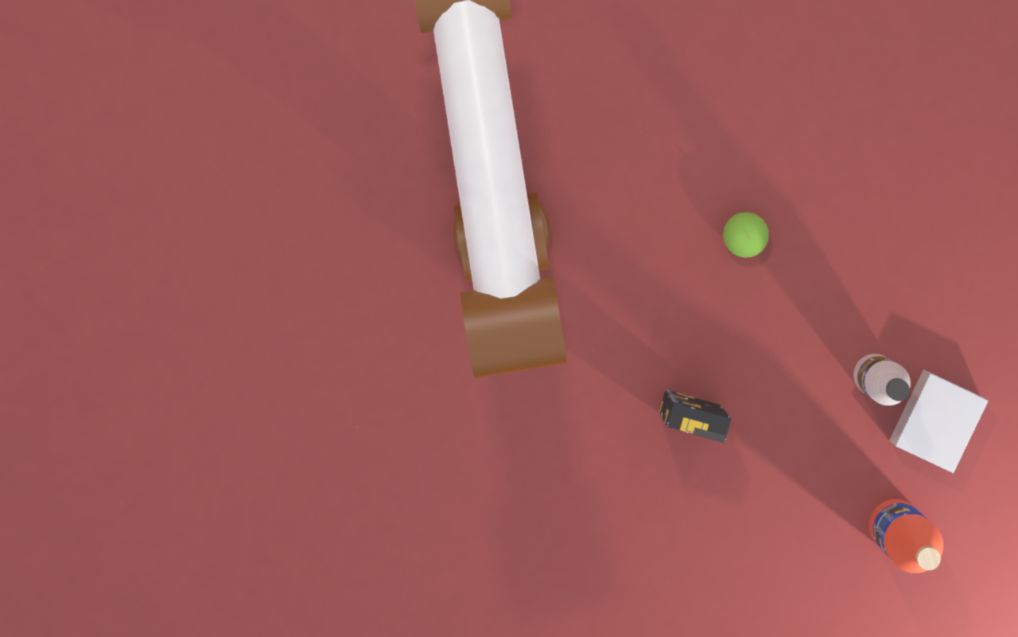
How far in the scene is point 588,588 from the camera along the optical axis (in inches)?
148.07

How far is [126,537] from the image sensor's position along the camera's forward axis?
3755mm

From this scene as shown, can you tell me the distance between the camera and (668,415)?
11.743ft

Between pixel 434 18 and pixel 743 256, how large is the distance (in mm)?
722

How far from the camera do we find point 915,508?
3.705m

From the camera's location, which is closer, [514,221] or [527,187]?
[514,221]

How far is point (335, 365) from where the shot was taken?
3.739m

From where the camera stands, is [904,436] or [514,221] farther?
[904,436]

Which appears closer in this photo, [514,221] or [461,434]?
[514,221]

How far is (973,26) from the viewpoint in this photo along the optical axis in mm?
3706

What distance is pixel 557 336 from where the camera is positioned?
3103mm

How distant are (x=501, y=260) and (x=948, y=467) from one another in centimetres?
88.8

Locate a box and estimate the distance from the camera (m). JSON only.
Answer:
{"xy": [694, 416], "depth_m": 3.556}

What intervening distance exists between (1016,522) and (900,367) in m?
0.336

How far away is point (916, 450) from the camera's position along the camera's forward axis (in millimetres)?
3684

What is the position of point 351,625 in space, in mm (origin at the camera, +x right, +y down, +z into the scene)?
(-227, 442, 3764)

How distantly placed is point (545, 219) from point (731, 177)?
0.899 ft

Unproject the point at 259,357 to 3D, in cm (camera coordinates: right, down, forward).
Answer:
(-35.7, 5.5, 373.8)
